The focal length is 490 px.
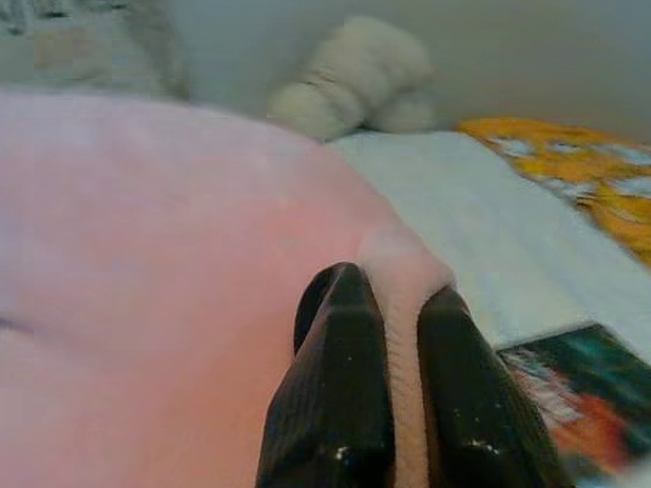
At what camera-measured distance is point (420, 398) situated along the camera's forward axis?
0.208 feet

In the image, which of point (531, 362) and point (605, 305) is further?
point (605, 305)

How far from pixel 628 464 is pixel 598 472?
0.098 ft

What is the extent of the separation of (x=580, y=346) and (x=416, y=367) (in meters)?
0.500

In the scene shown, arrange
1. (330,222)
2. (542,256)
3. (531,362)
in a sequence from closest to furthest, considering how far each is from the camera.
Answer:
(330,222), (531,362), (542,256)

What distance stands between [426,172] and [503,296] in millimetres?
443

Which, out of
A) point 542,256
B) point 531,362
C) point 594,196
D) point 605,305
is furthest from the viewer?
point 594,196

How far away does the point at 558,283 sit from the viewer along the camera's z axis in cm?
61.9

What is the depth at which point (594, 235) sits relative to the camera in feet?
2.499

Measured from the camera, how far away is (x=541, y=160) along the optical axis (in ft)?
3.547

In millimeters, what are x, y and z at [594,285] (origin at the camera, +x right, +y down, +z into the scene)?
(344, 53, 622)

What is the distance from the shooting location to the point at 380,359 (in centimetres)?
6.5

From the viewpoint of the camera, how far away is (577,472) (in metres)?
0.362

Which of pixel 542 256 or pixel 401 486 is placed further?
pixel 542 256

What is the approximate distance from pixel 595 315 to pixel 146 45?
0.980 metres

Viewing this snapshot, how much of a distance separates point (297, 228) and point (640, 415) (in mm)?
427

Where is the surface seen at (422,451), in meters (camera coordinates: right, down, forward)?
(0.012, 0.025, 0.060)

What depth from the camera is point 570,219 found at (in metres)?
0.810

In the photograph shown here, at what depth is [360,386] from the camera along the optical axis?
0.060 metres

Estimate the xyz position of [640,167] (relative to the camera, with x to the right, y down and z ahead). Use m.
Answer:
(0.708, -0.172, 1.092)

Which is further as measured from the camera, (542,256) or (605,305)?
(542,256)

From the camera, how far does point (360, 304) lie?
75 mm

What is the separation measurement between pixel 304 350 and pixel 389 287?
21 mm
